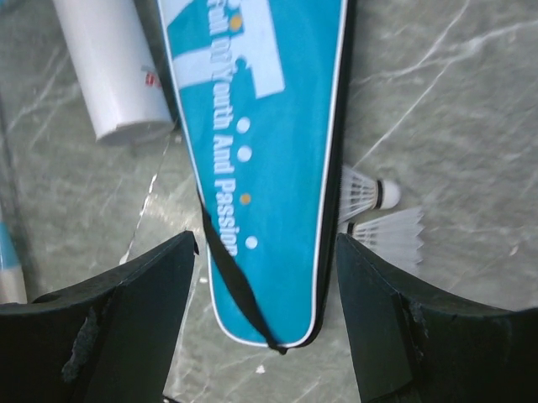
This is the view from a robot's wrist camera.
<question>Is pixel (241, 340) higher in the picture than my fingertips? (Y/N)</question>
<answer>N.</answer>
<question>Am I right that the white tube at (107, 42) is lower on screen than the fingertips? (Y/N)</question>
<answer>N.</answer>
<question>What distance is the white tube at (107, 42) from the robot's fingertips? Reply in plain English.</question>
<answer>Straight-line range from the fingertips to the white tube at (107, 42): 22.6 cm.</answer>
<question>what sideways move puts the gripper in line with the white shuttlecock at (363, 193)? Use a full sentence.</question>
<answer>To line the gripper up with the white shuttlecock at (363, 193), it needs to move 8.0 cm to the right.</answer>
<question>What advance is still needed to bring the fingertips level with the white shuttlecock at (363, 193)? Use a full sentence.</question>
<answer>Looking down the gripper's axis, the fingertips are behind the white shuttlecock at (363, 193) by 10.5 cm.</answer>
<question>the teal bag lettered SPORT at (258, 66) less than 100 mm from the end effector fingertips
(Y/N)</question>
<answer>N</answer>
